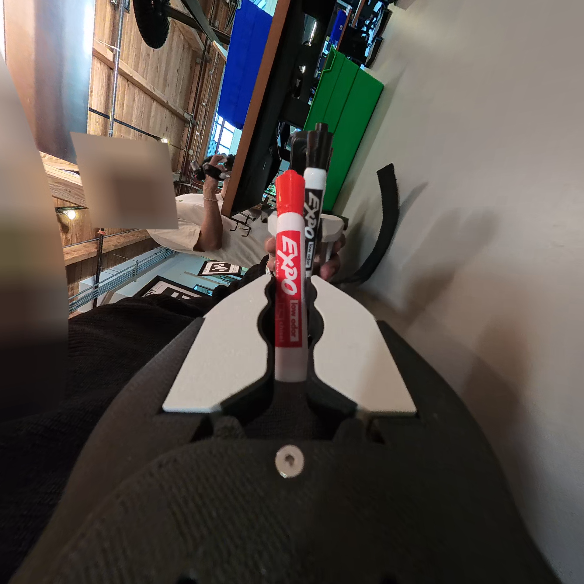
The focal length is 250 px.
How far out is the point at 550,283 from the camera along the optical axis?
90 millimetres

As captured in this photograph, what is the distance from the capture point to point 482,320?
0.111 m

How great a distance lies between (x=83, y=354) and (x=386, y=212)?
0.364m

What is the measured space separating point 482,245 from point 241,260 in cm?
107.8

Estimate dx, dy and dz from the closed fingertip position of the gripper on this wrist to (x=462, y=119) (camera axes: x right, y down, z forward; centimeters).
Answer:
(12.1, -11.5, 2.8)

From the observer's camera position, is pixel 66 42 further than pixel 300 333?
Yes

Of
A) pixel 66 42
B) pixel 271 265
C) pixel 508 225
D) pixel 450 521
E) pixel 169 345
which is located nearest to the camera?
pixel 450 521

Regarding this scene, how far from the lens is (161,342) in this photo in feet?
1.117

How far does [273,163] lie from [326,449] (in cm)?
188.5

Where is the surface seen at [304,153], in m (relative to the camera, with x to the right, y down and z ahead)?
(0.015, -0.162, 0.285)

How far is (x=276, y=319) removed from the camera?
0.133 meters

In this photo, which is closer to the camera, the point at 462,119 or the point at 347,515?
the point at 347,515

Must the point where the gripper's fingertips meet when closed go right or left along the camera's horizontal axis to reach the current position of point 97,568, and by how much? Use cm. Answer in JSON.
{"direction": "left", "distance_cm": 2.9}

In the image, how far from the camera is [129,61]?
3441 millimetres

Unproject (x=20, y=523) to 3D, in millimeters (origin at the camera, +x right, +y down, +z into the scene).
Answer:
(-183, 157, 166)

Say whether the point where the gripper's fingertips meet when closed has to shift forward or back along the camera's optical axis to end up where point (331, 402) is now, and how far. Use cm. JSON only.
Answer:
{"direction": "back", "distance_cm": 7.6}

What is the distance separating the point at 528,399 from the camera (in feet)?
0.278

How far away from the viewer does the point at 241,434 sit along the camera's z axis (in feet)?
0.190

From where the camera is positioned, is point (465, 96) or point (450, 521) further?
point (465, 96)

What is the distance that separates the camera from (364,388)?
2.77 inches

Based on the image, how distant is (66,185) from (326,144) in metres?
2.467

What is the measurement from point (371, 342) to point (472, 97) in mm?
200

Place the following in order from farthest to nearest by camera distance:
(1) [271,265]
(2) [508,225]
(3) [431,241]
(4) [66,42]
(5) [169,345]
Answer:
(4) [66,42] > (1) [271,265] > (3) [431,241] > (2) [508,225] > (5) [169,345]

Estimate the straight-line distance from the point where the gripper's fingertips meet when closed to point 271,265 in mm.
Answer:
156

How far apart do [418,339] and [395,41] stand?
0.559m

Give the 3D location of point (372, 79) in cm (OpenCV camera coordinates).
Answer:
(13.1, -34.5, 39.8)

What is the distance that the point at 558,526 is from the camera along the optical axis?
6.9cm
